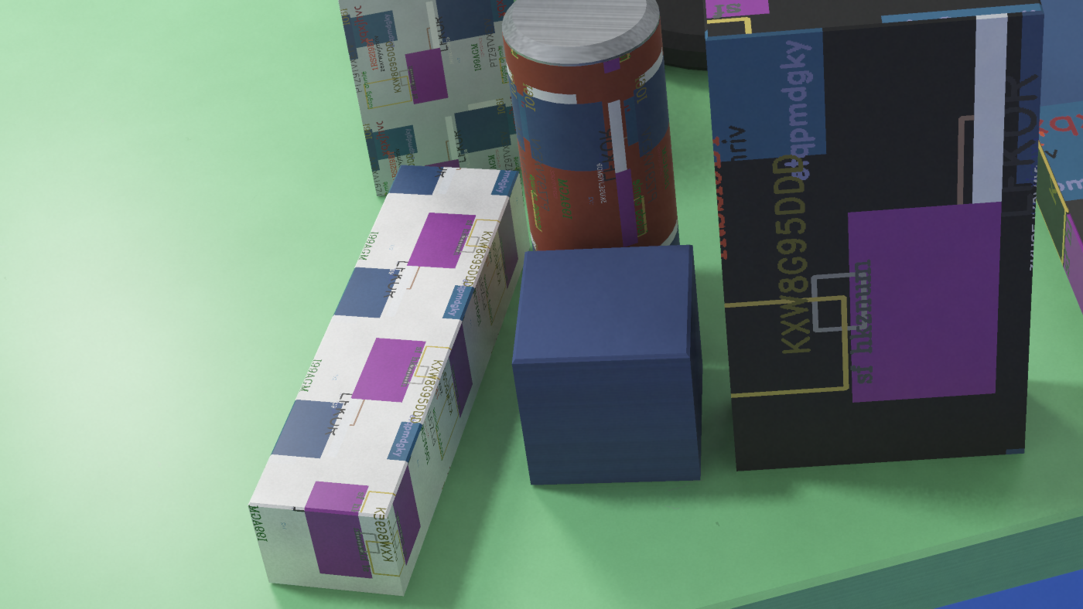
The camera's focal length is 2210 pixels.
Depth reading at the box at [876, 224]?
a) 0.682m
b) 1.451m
a
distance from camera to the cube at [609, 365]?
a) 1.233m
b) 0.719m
b
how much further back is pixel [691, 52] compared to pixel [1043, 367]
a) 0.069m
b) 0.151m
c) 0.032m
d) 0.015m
b
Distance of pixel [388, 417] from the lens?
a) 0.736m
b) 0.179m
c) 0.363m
a
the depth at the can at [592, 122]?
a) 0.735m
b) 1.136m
a
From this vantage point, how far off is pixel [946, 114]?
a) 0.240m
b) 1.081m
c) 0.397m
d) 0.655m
d
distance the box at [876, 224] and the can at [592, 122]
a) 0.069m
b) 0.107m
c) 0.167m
b
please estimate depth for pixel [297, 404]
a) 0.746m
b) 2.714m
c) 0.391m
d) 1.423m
a
